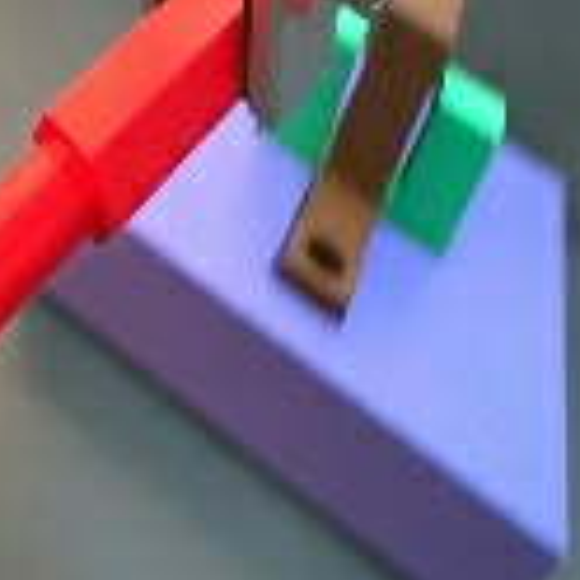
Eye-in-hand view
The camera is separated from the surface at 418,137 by 14.0 inches.
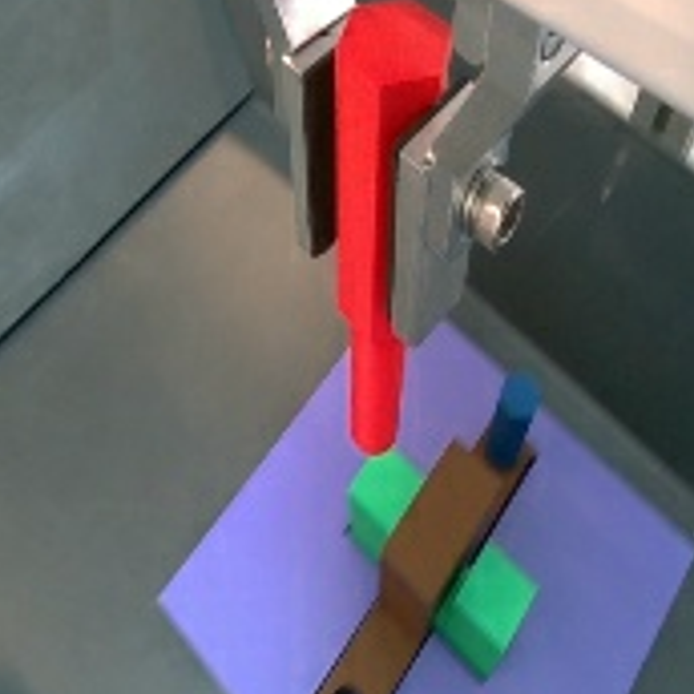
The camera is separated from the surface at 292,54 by 5.1 inches.
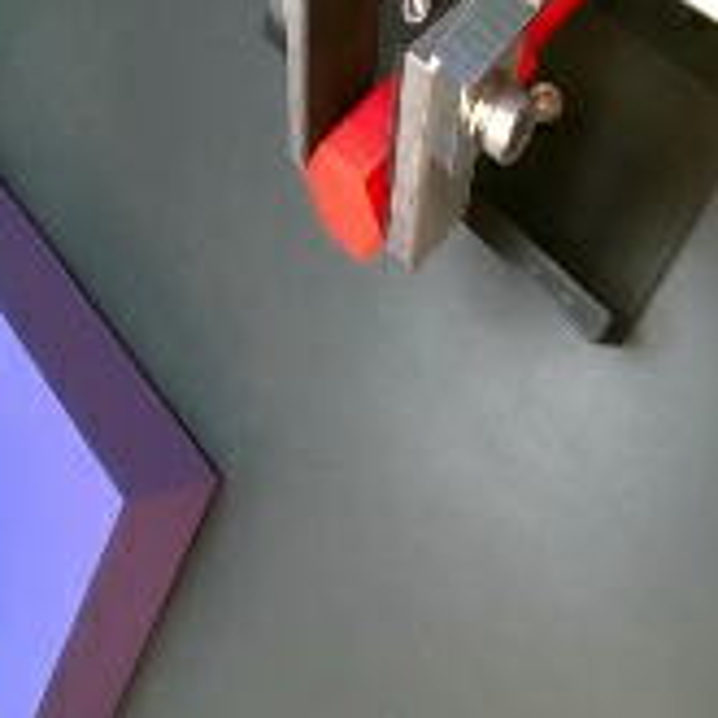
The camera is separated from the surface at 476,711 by 8.8 inches.
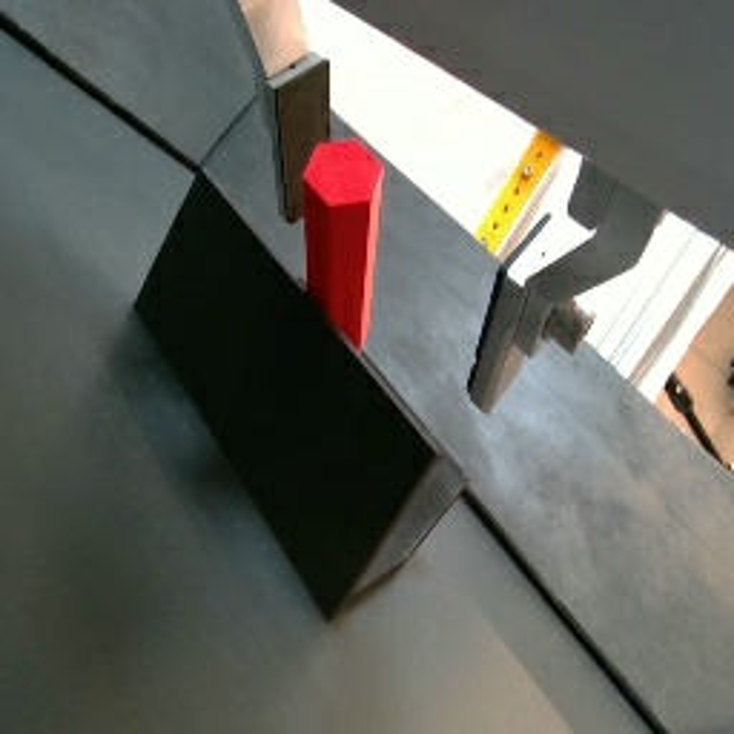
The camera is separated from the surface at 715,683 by 11.6 inches.
